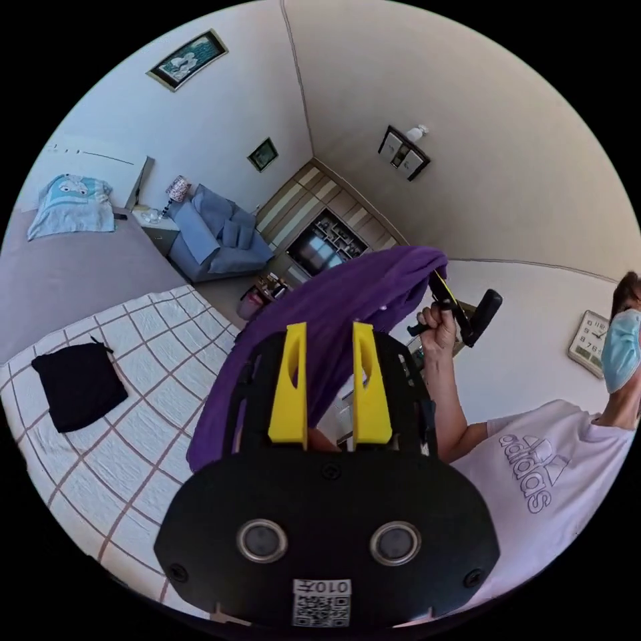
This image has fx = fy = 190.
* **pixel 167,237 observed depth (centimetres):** 151
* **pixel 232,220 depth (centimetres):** 262
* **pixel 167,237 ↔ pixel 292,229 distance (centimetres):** 303
